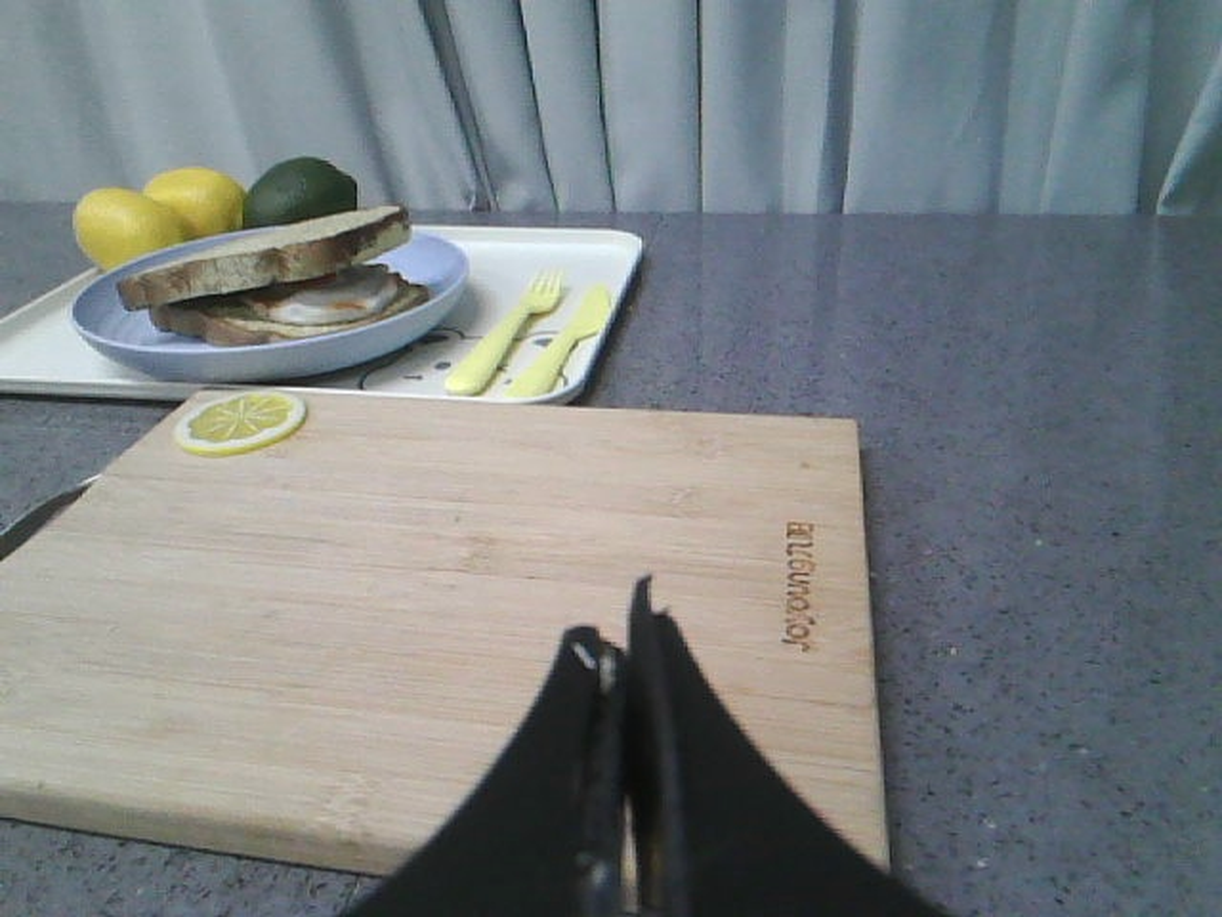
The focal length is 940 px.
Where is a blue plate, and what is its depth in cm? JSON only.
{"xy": [149, 358], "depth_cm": 47.9}
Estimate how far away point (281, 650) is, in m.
0.314
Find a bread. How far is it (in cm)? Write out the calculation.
Position in the image: (308, 249)
Opposite edges: (118, 292), (409, 227)
Span in the image = √((409 − 118)² + (292 − 227)²) = 298 px
Real span ≈ 16.2 cm
Depth = focal length × real span / span in the image = 940 × 16.2 / 298 = 51.1 cm
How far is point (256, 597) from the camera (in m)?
0.338
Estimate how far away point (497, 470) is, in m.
0.404
